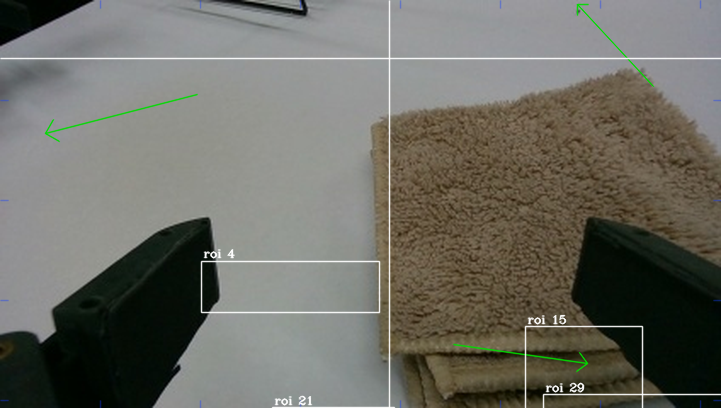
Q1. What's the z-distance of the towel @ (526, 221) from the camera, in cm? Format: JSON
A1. {"estimate_cm": 13.5}

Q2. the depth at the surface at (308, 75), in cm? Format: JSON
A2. {"estimate_cm": 26.4}

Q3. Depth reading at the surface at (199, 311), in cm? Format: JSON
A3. {"estimate_cm": 8.1}

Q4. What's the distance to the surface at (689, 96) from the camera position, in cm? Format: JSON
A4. {"estimate_cm": 17.5}

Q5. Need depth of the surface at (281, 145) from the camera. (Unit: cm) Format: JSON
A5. {"estimate_cm": 22.0}

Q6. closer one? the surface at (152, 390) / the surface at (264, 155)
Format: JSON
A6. {"estimate": "surface at (152, 390)"}

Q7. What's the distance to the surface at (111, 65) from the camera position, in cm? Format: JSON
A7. {"estimate_cm": 35.9}

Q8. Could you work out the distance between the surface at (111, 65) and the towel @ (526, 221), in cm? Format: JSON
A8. {"estimate_cm": 40.3}

